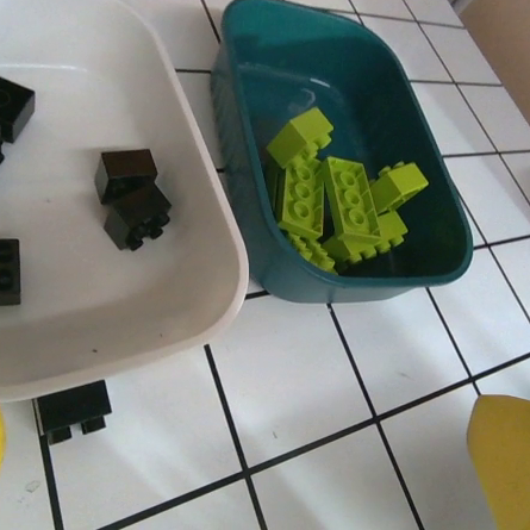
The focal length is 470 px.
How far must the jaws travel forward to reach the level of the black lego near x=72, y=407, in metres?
The black lego near x=72, y=407: 0.092 metres.
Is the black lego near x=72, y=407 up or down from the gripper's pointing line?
You'd move down.
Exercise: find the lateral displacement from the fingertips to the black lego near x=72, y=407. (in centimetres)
7.4 centimetres to the left, more or less.
